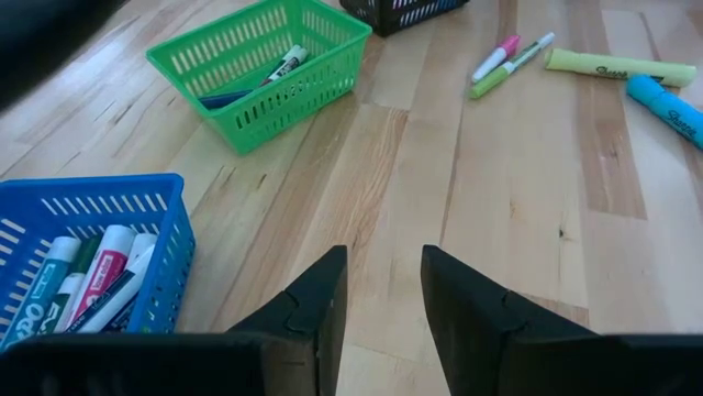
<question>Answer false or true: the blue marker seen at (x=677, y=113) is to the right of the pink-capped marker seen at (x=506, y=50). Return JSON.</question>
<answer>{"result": "true"}</answer>
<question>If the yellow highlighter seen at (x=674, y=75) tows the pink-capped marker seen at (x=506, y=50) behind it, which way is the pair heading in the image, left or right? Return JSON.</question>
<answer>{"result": "right"}</answer>
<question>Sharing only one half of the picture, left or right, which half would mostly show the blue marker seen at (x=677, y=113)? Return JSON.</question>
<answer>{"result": "right"}</answer>
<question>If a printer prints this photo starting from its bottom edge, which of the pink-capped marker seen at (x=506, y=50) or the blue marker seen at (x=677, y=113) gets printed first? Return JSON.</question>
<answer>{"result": "the blue marker"}</answer>
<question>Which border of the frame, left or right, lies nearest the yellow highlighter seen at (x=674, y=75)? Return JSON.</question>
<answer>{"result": "right"}</answer>
